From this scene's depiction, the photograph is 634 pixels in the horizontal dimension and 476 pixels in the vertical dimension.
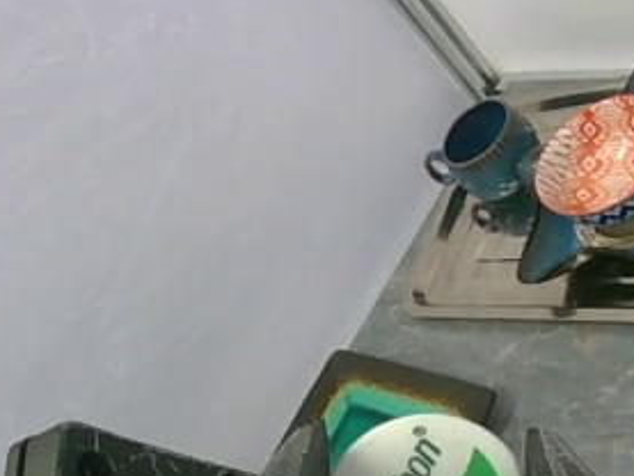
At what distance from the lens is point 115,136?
794mm

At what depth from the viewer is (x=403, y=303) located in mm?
846

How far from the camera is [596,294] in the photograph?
68.3cm

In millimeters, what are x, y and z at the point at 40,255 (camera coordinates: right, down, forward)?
(-222, 16, 768)

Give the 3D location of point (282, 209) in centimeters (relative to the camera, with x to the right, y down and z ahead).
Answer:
(-3.1, -2.6, 89.3)

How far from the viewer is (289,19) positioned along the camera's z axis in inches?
34.54

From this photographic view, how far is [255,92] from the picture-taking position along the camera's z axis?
86.4 cm

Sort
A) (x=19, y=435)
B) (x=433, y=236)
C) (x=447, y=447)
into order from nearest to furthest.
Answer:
(x=447, y=447) < (x=19, y=435) < (x=433, y=236)

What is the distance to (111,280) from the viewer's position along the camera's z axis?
803mm

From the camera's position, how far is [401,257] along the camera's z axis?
905 mm

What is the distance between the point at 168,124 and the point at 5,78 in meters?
0.14

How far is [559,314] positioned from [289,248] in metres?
0.30

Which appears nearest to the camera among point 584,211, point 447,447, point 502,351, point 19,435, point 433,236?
point 447,447

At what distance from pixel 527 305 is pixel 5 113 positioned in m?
0.44

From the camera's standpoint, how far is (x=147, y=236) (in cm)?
81.9

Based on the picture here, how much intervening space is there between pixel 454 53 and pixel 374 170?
0.513ft

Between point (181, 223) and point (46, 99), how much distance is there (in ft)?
0.50

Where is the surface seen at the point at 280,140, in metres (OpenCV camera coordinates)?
(-0.032, -0.091, 0.884)

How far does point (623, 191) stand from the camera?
65.1 centimetres

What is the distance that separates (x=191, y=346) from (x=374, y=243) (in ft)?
0.74

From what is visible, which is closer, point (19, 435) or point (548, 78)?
point (19, 435)

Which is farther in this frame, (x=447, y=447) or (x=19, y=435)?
(x=19, y=435)
